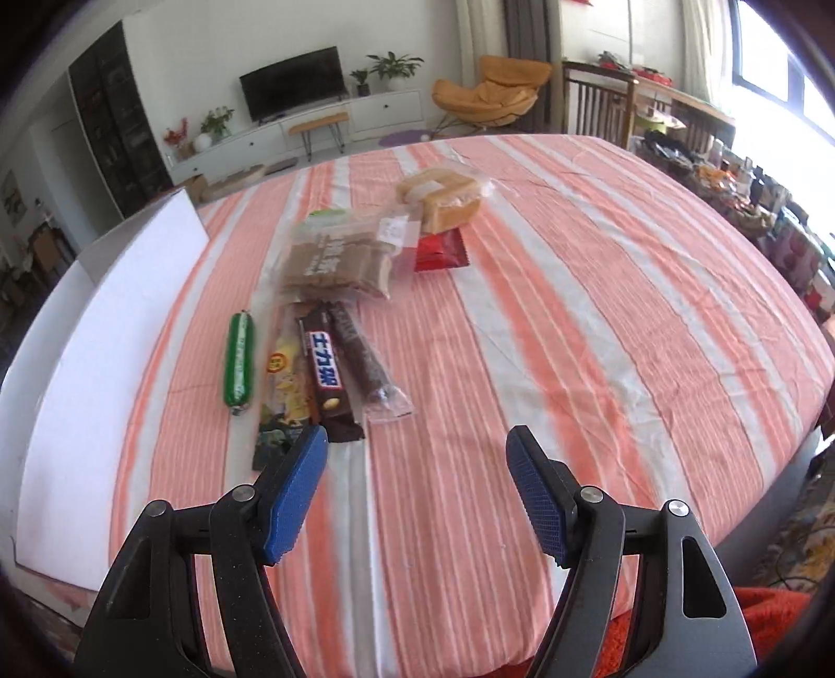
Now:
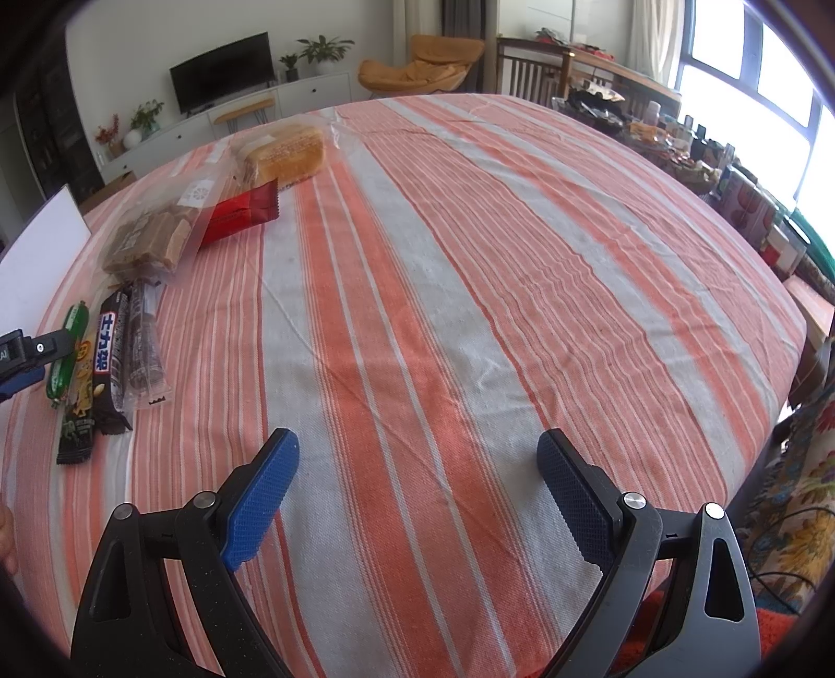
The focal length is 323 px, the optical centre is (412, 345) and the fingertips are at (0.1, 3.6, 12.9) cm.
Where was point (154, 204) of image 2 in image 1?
[335, 231]
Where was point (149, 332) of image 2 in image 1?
[374, 354]
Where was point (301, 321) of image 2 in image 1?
[515, 357]
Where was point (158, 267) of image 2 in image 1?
[363, 295]
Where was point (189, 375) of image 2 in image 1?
[426, 393]
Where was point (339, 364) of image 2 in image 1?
[553, 389]
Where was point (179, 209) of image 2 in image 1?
[380, 244]
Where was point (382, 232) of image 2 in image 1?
[554, 290]
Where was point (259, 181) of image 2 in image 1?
[438, 226]
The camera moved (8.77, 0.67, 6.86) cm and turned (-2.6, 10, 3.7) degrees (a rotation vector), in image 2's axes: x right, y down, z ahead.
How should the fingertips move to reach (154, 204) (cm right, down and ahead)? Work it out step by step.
Match in image 1: (335, 231)
Lens distortion: too large to triangulate
Depth by eye ≈ 17.0 cm
Right of the camera ≈ -19.8 cm
Down from the camera ≈ -10.8 cm
From the fingertips = (right, down, depth) − fingertips = (-19.8, -10.8, 17.0) − (0.1, 3.6, 12.9) = (-19.9, -14.4, 4.1) cm
Between the fingers? no
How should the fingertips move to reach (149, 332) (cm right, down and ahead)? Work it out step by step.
Match in image 1: (374, 354)
Lens distortion: too large to triangulate
Depth by eye ≈ 13.9 cm
Right of the camera ≈ -15.1 cm
Down from the camera ≈ -0.7 cm
From the fingertips = (right, down, depth) − fingertips = (-15.1, -0.7, 13.9) − (0.1, 3.6, 12.9) = (-15.2, -4.3, 1.0) cm
Between the fingers? no
